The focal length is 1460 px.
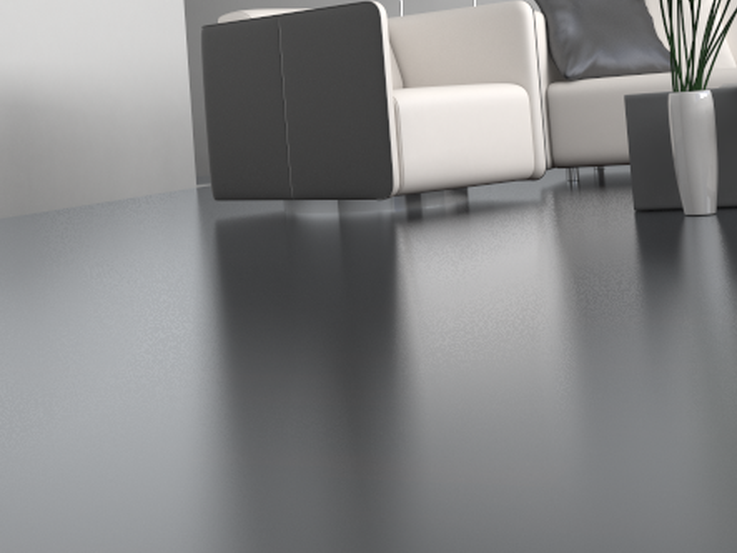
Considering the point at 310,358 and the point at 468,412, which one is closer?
the point at 468,412

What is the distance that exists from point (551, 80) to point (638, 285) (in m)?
3.30

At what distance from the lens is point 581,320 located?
2.17 meters

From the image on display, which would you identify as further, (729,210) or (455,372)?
(729,210)

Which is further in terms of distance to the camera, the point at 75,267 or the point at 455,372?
the point at 75,267

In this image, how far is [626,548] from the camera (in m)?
1.10

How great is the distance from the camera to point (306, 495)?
4.22 ft

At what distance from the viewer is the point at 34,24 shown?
596 cm

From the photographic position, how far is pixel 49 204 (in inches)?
239

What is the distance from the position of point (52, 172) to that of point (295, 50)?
1785 millimetres

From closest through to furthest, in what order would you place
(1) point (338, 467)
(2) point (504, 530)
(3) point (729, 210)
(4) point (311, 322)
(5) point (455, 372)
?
(2) point (504, 530), (1) point (338, 467), (5) point (455, 372), (4) point (311, 322), (3) point (729, 210)

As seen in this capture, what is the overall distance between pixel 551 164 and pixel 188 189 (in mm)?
2238

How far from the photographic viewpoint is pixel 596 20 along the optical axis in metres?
5.72

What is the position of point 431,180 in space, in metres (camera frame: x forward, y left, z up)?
(4.62, -0.20, 0.30)

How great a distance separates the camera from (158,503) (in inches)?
50.5

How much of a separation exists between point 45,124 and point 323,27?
6.19ft

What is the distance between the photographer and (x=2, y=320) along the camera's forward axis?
257 centimetres

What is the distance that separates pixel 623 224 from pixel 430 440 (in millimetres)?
2323

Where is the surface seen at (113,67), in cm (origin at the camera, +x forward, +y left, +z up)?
(658, 116, 94)

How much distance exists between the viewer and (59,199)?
20.1 feet

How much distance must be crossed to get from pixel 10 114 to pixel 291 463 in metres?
4.68

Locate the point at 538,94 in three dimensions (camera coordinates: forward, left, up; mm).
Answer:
(4981, -572, 614)

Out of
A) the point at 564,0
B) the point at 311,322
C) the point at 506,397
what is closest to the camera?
the point at 506,397
